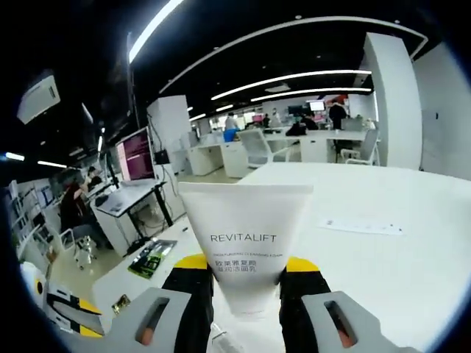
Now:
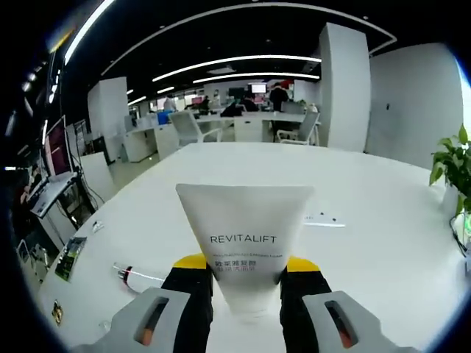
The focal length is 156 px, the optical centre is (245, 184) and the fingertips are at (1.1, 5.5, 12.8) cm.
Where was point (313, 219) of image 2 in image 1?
[370, 230]
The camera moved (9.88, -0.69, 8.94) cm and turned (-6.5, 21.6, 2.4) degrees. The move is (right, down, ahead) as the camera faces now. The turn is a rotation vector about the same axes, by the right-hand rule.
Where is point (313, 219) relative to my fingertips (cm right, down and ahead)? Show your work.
Match in image 1: (370, 230)
Lens distortion: too large to triangulate
Depth by eye ≈ 32.0 cm
Right of the camera ≈ 15.1 cm
Down from the camera ≈ 7.8 cm
Offset = (right, down, depth) − fingertips = (15.1, 7.8, 32.0) − (1.1, 5.5, 12.8) = (14.0, 2.3, 19.2) cm
Between the fingers? no
